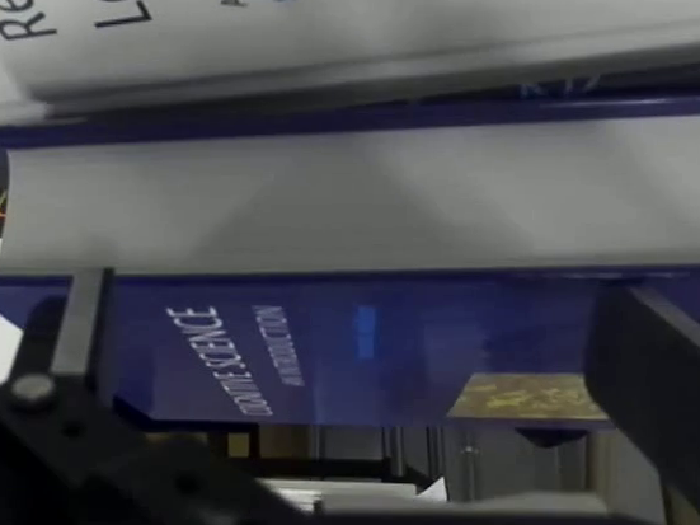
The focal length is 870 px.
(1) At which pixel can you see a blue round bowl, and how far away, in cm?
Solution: Blue round bowl not visible
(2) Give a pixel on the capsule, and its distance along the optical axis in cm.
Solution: No capsule in view
(3) Given 40cm, is the blue book at [488, 220] nearer the camera than that? Write 1 for yes and 0 for no.
Solution: 1
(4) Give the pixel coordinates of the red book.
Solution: No red book in this image
